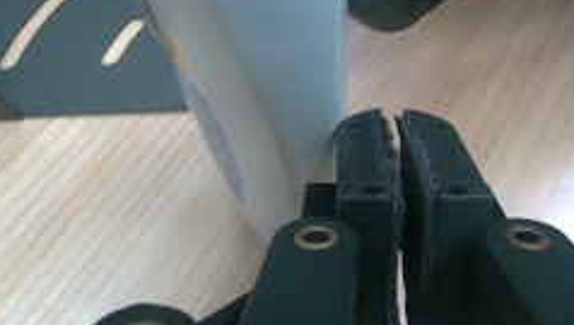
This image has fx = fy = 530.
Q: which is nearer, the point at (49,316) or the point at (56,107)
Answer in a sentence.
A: In the depth comparison of the point at (49,316) and the point at (56,107), the closer one is the point at (49,316).
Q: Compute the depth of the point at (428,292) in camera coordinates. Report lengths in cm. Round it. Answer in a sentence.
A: The estimated depth of the point at (428,292) from the camera is 7 cm.
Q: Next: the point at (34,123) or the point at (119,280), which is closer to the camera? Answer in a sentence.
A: Of the point at (34,123) and the point at (119,280), the lower depth value goes to the point at (119,280).
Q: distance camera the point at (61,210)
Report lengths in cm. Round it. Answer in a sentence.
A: From the lens, the point at (61,210) is about 19 cm away.
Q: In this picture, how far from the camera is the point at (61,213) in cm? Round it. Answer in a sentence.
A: From the lens, the point at (61,213) is about 19 cm away.
